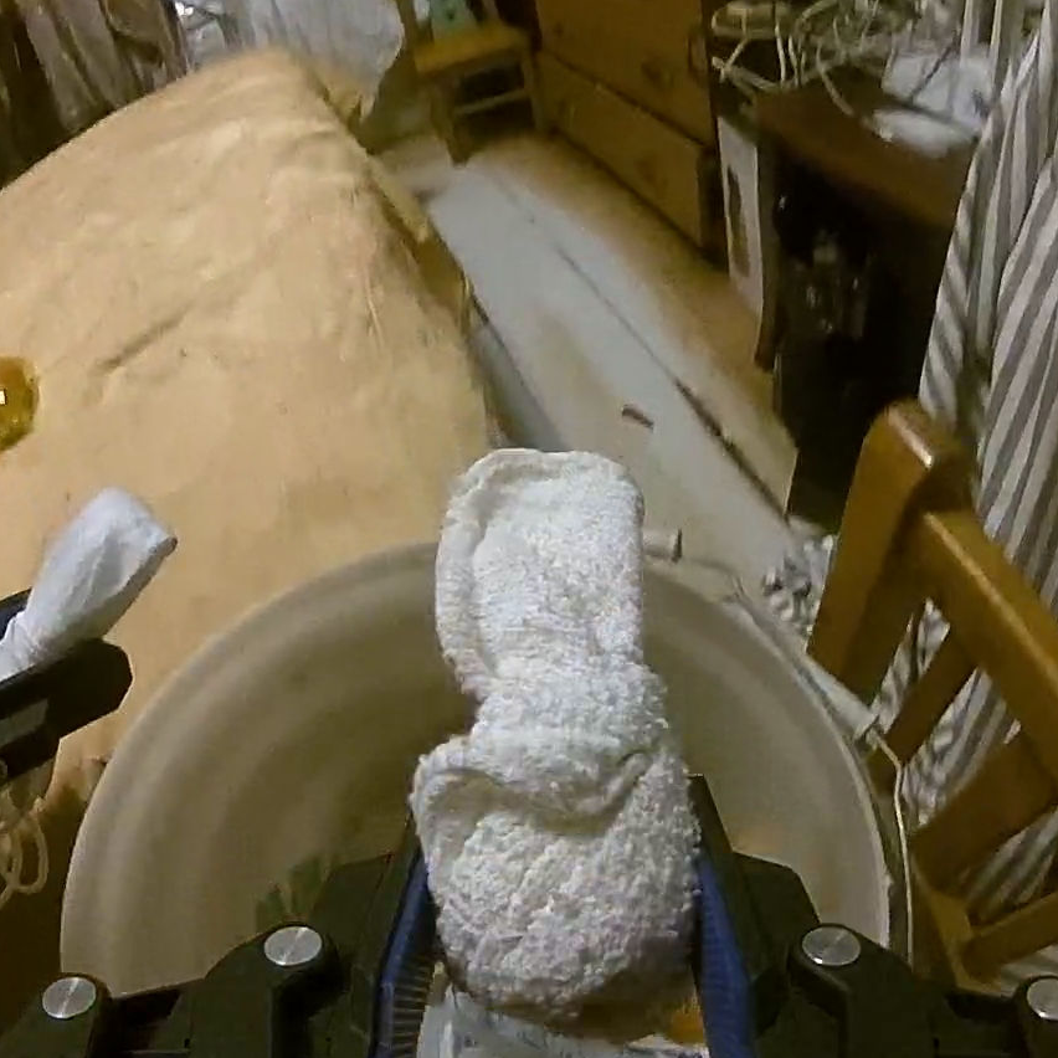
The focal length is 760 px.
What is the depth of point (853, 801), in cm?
19.5
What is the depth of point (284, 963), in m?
0.07
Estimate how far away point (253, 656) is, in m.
0.26
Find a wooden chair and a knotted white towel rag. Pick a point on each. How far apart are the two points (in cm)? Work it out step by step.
Wooden chair: pixel (1037, 693), depth ~ 22.9 cm
Knotted white towel rag: pixel (553, 755), depth ~ 9.7 cm
Gap across the image ~ 16.8 cm
Depth gap = 22.9 - 9.7 = 13.2 cm
Straight-line distance = sqrt(gap across the image**2 + depth gap**2) = sqrt(16.8**2 + 13.2**2) = 21.4 cm
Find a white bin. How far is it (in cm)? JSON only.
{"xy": [168, 755], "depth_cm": 24.7}
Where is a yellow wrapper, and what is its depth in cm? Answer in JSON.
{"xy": [3, 397], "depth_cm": 43.0}
